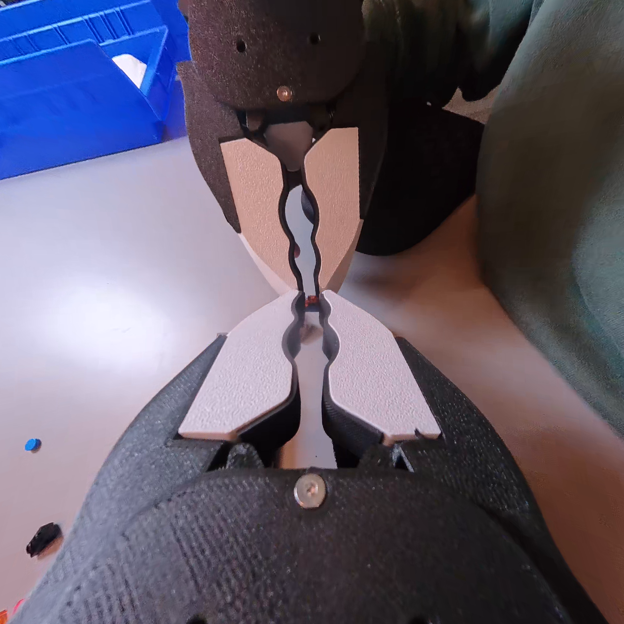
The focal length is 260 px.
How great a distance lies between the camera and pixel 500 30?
8.95 inches

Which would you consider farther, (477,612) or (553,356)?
(553,356)

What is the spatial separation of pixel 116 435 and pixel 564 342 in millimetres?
294

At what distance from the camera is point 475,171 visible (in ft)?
0.740

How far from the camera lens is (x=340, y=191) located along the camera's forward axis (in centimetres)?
13.0

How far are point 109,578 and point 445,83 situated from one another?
0.403 meters

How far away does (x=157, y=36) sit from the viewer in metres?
0.384

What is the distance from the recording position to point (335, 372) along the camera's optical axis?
0.081 meters

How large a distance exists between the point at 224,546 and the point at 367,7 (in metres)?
0.325

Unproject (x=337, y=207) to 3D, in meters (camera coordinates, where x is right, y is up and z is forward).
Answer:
(0.013, 0.053, 0.132)

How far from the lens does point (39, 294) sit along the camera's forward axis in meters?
0.251

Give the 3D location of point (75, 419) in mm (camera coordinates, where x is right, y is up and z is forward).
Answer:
(-173, -79, 191)

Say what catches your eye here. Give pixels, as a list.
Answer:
- orange stud [311, 300]

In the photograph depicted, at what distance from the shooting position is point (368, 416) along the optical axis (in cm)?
6.8

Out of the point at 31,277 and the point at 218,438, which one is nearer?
the point at 218,438

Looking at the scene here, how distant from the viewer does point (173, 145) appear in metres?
0.336

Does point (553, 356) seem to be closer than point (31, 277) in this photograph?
Yes
